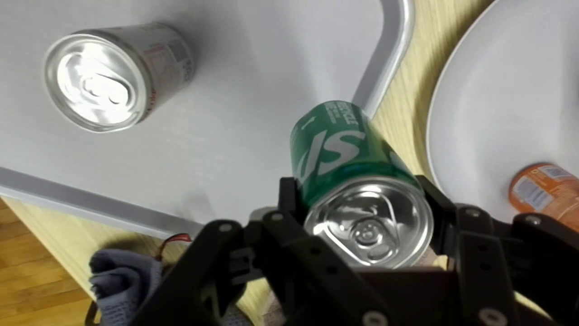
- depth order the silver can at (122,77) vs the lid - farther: The silver can.
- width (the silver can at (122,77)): 5.7 cm.
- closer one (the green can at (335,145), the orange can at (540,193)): The green can.
